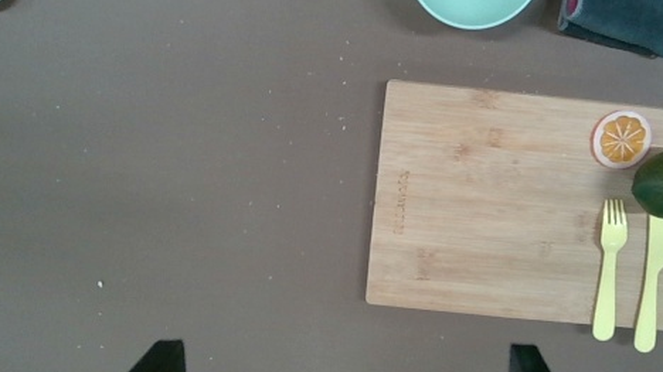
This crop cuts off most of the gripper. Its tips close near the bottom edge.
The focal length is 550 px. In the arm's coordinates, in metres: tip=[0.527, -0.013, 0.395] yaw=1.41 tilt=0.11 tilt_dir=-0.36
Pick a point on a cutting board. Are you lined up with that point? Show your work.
Cutting board: at (493, 187)
Going straight down, the gripper lands at: (382, 132)
Offset right in the image ≈ 0.111 m
Offset up in the image ≈ -0.058 m
Image right, in the arm's axes = (cos(yaw), sin(yaw)) = (cos(1.41), sin(1.41)) = (0.160, 0.987)
Image up, in the arm's axes = (-sin(yaw), cos(yaw)) = (-0.987, 0.160)
Move = offset right × image right + offset up × image up = 0.111 × (0.160, 0.987) + (-0.058) × (-0.987, 0.160) = (0.075, 0.100) m
New position = tip + move = (0.527, -0.013) + (0.075, 0.100) = (0.602, 0.087) m
Length of the move = √(0.075² + 0.100²) = 0.125 m
Lined up (within 0.02 m)? 0.125 ≥ 0.02, so no
